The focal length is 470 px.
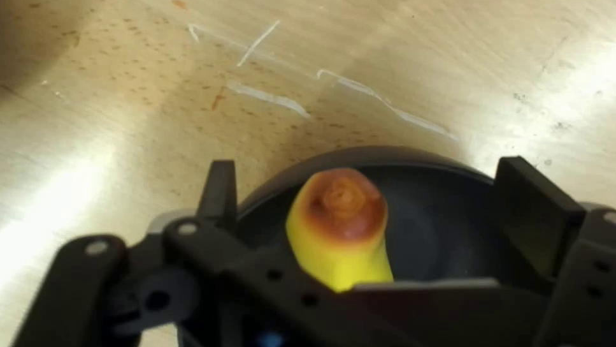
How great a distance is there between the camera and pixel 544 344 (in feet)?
0.234

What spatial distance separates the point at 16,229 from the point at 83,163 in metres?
0.058

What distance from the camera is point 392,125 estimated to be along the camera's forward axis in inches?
8.92

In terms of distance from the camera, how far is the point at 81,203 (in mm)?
241

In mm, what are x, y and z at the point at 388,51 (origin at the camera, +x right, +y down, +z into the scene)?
(37, -55, 212)

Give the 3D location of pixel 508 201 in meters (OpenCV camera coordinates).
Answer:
(0.064, 0.009, 0.151)

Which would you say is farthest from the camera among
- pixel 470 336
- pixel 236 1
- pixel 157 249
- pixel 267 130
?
pixel 267 130

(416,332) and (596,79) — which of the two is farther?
(596,79)

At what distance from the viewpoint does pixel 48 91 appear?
0.216 metres

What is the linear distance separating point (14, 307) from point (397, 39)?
25.9 centimetres

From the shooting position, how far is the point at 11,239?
250 mm

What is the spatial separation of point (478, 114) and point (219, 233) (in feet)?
0.527

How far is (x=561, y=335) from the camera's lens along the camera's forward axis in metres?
0.073

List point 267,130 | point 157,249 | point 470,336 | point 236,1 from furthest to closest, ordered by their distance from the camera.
point 267,130 > point 236,1 > point 157,249 > point 470,336

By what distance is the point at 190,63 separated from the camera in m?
0.211

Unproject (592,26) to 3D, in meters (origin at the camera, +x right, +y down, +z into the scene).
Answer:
(0.126, -0.065, 0.209)

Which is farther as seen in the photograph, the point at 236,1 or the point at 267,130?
the point at 267,130

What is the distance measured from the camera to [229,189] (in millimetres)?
136

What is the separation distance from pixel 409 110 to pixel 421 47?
29 mm

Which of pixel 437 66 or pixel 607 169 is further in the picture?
pixel 607 169

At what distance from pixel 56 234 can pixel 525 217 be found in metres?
0.228

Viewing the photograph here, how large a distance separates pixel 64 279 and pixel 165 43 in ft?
0.463

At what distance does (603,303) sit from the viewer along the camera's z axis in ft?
0.264
